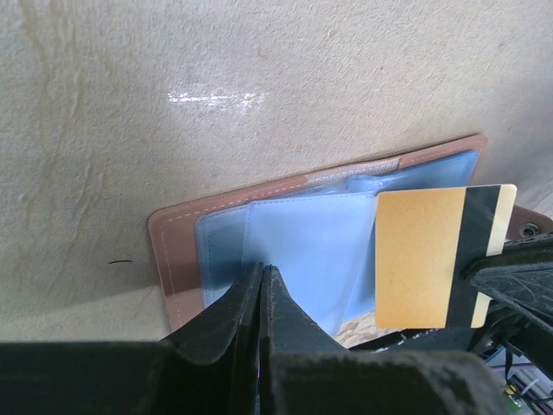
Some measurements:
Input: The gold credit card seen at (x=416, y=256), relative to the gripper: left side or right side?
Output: My answer: right.
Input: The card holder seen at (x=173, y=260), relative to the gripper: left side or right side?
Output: My answer: left.
